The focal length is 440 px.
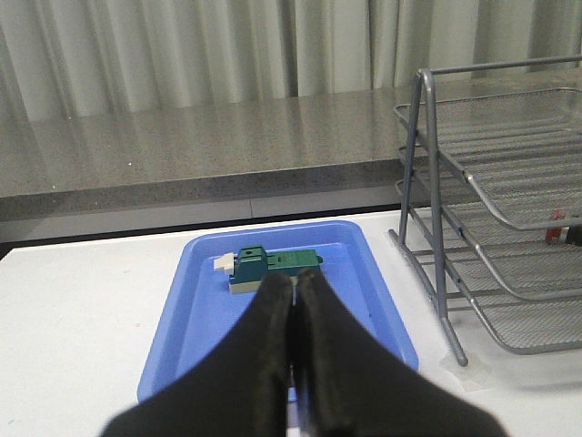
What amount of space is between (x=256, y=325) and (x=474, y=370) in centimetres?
41.7

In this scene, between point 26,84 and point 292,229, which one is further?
point 26,84

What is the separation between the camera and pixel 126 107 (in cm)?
129.3

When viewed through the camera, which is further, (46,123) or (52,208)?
(46,123)

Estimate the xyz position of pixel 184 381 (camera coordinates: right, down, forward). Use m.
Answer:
(-0.017, 0.028, 0.070)

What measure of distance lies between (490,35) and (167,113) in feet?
3.101

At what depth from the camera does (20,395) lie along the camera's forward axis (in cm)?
46.0

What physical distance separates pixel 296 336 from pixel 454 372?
391 millimetres

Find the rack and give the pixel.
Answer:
(509, 228)

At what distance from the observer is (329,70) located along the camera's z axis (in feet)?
4.164

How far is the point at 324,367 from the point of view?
0.246 ft

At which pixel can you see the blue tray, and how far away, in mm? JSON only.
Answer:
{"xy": [205, 319], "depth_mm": 539}

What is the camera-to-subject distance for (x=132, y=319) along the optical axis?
21.90 inches

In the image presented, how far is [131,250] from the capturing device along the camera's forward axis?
2.350 ft

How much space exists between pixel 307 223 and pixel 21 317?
405 mm

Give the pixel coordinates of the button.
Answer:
(554, 236)

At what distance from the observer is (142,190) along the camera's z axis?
28.82 inches

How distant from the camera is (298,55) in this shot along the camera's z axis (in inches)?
48.56

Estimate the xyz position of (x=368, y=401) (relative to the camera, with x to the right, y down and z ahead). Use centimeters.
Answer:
(1.1, 2.9, 6.4)

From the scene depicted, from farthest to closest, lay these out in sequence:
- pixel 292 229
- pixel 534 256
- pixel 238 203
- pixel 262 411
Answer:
pixel 238 203 > pixel 292 229 > pixel 534 256 > pixel 262 411
